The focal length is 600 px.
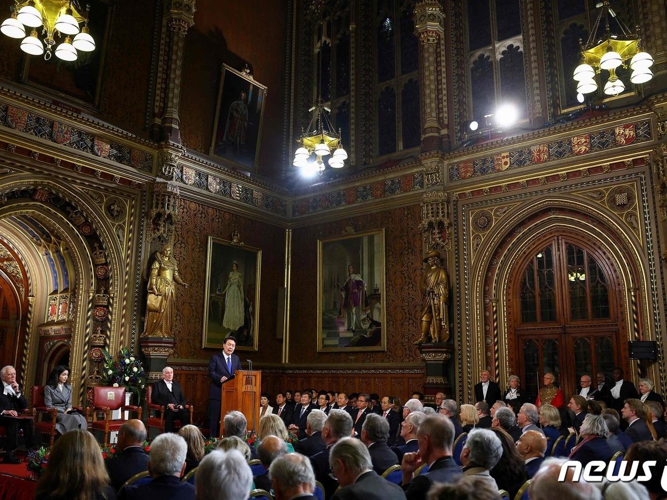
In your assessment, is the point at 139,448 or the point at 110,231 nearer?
the point at 139,448

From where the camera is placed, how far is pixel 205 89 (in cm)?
1420

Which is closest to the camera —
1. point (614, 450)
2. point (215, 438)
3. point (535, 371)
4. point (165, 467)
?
point (165, 467)

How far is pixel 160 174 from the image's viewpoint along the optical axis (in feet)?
41.7

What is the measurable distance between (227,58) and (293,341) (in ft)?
23.8

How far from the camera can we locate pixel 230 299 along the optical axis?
14.0m

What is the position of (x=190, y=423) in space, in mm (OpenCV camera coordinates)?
(-2791, 3385, 11723)

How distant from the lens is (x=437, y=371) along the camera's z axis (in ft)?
39.6

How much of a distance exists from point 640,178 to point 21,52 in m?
11.4

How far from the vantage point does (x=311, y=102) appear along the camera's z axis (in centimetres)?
1632

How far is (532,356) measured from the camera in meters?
11.9

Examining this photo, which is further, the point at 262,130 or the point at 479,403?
the point at 262,130

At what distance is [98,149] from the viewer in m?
11.8

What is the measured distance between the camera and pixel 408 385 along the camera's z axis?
12.9m

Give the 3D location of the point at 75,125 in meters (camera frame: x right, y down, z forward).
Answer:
(-4.92, -2.38, 11.45)

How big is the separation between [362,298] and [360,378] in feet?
5.94

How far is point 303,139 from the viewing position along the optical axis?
39.7 feet

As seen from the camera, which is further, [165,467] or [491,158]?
[491,158]

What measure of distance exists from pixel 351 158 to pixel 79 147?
6451mm

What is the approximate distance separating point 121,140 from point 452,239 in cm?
715

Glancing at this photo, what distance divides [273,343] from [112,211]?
5.13 metres

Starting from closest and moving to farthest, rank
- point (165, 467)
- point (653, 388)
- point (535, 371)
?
point (165, 467) < point (653, 388) < point (535, 371)

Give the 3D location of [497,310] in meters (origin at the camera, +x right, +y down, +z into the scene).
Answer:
(3.37, 1.24, 12.23)
